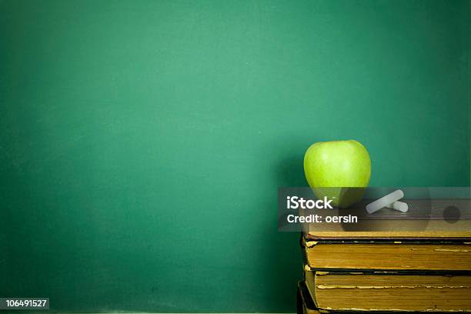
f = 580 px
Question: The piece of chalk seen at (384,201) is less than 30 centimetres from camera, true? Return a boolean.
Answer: False

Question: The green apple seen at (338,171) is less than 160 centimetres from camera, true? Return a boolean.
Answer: True

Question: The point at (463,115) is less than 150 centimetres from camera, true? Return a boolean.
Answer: True

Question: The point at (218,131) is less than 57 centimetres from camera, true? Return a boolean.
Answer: False

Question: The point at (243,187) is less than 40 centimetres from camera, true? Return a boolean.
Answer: False

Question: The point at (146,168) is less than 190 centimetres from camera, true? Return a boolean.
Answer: True

